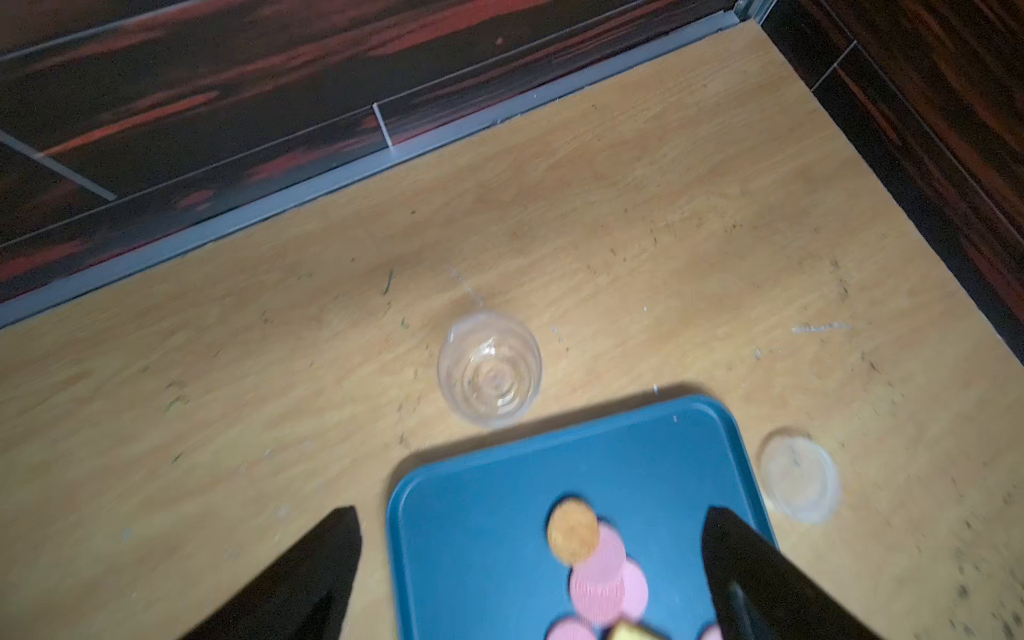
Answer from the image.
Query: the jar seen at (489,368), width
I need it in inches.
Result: 3.8
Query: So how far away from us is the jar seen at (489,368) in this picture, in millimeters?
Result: 325
